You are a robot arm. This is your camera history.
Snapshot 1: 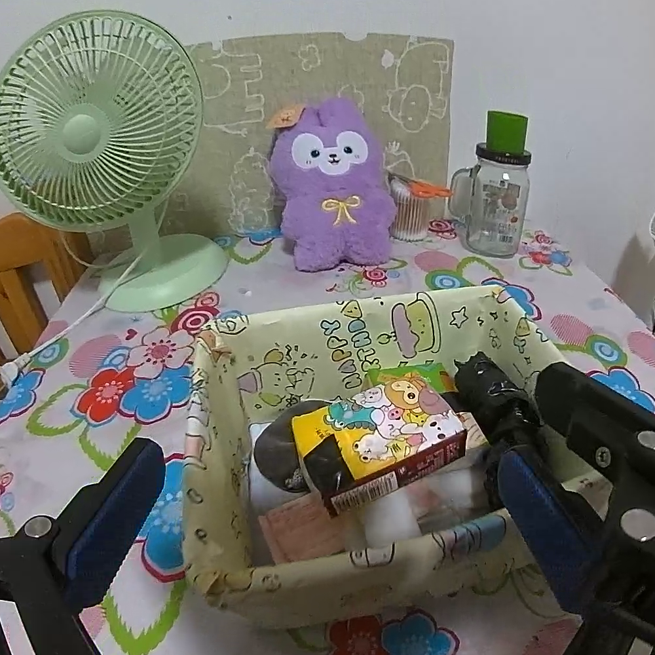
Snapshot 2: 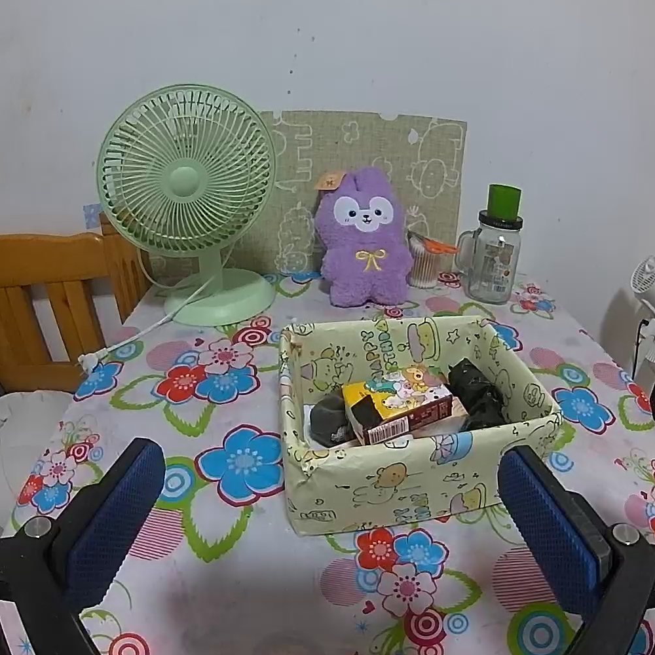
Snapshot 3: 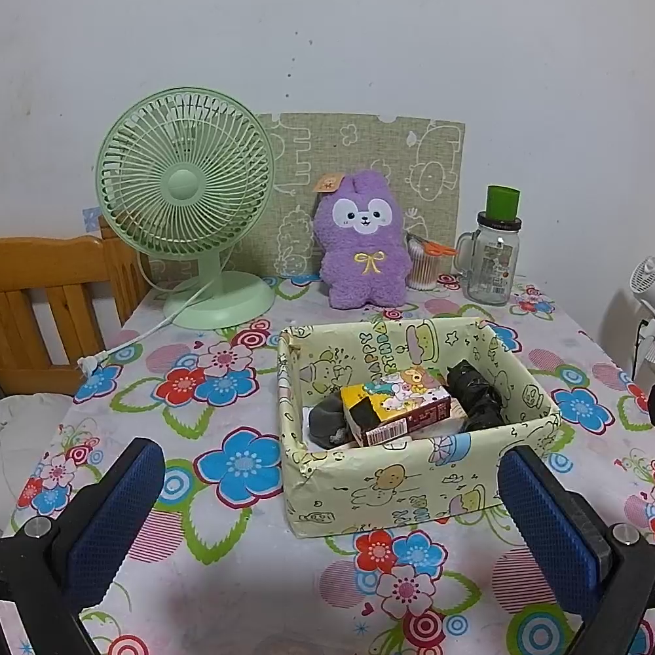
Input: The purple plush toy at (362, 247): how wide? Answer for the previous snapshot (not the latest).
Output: Around 12.8 centimeters across.
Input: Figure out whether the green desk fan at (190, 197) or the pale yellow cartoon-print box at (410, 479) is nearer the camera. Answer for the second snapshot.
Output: The pale yellow cartoon-print box is nearer the lens.
